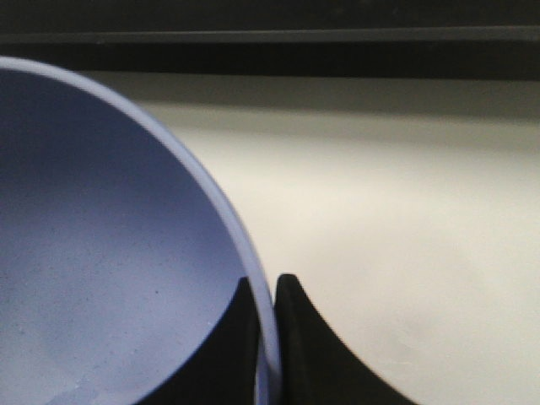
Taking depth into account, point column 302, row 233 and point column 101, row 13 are 23 cm apart.
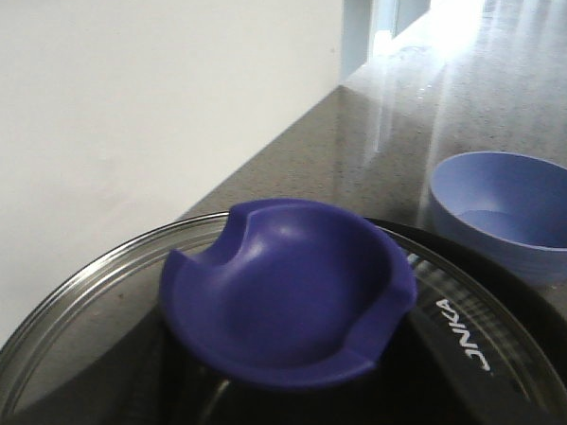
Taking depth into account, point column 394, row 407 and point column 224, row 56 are 42 cm apart.
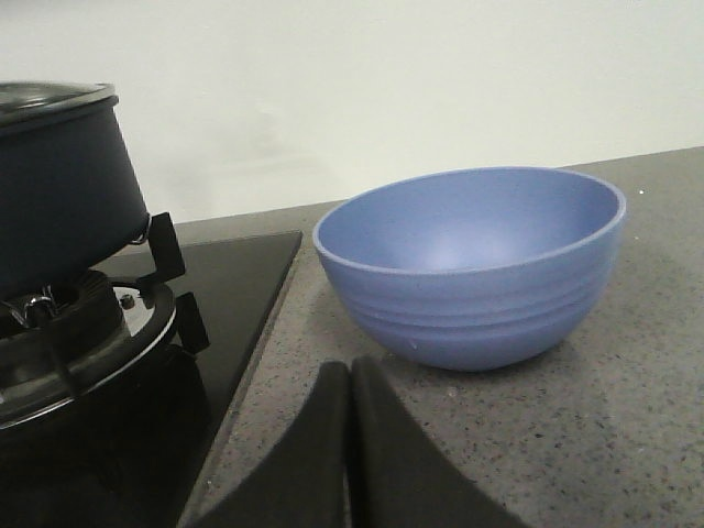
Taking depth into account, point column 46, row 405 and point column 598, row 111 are 56 cm apart.
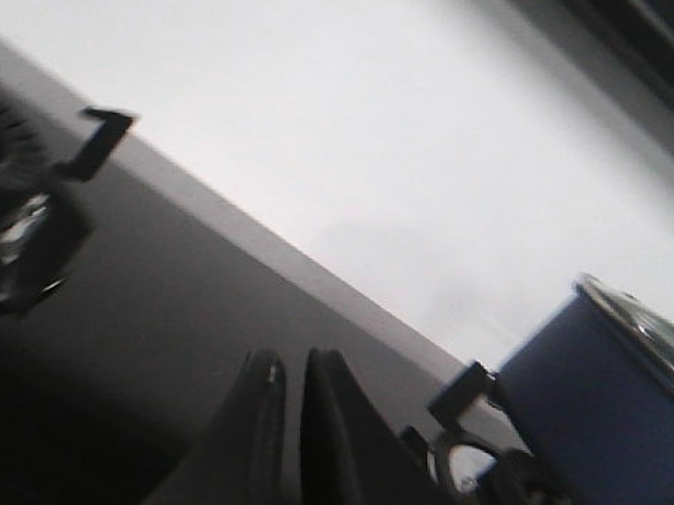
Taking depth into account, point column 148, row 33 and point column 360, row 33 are 17 cm apart.
